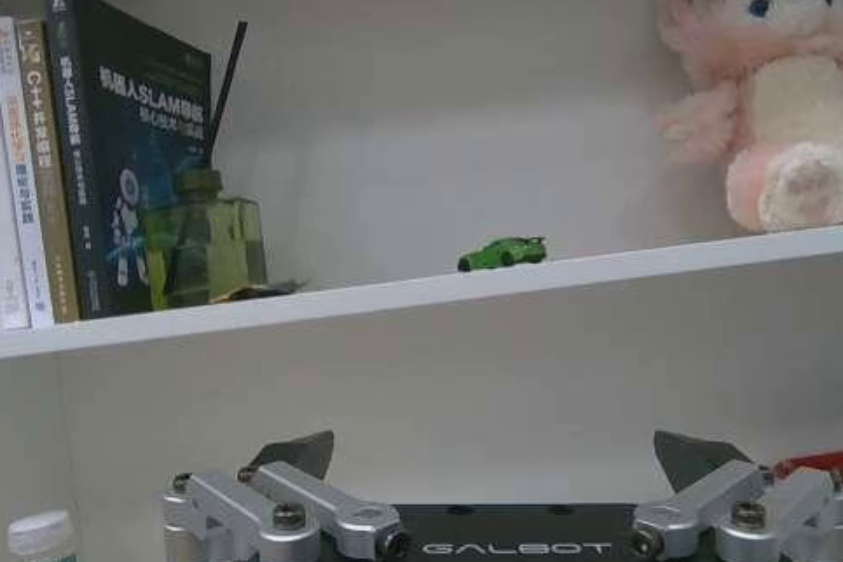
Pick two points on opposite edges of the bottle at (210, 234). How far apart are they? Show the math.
Actual span ~ 9.5 cm
Endpoints: (147, 243), (260, 228)
Span in the image = sqrt((260 - 147)**2 + (243 - 228)**2) = 114 px
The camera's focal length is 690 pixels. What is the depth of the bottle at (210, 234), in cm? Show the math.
Distance = focal length * actual span / span in the image = 690 * 9.5 / 114 = 57.5 cm
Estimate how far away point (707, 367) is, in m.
0.709
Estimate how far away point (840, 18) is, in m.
0.590
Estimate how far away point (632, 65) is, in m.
0.701
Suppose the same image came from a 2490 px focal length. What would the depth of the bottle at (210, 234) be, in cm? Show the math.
Distance = focal length * actual span / span in the image = 2490 * 9.5 / 114 = 207.5 cm
